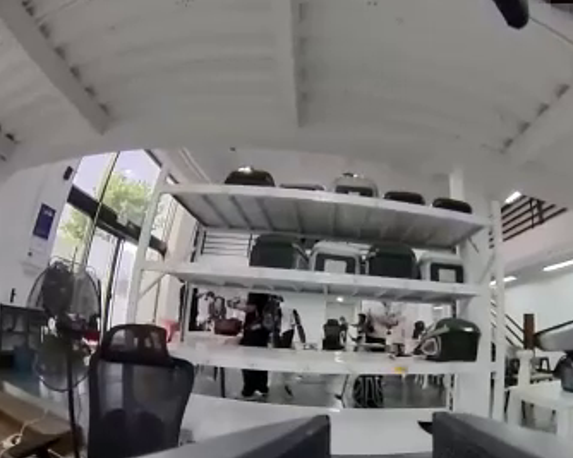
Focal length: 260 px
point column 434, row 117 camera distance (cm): 189
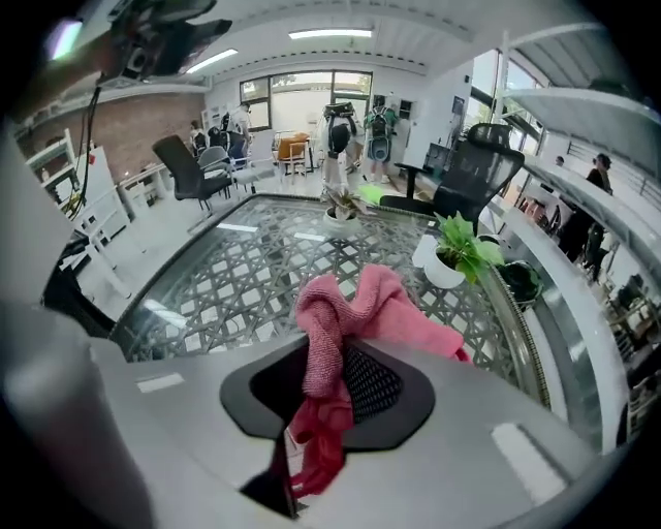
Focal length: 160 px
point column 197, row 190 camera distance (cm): 105
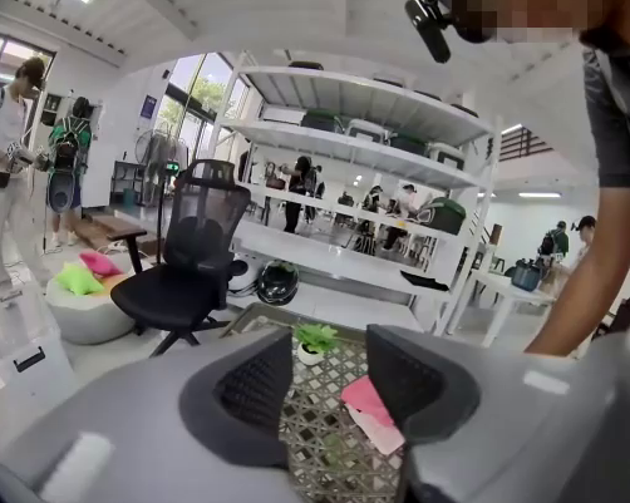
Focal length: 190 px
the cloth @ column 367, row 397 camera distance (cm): 33
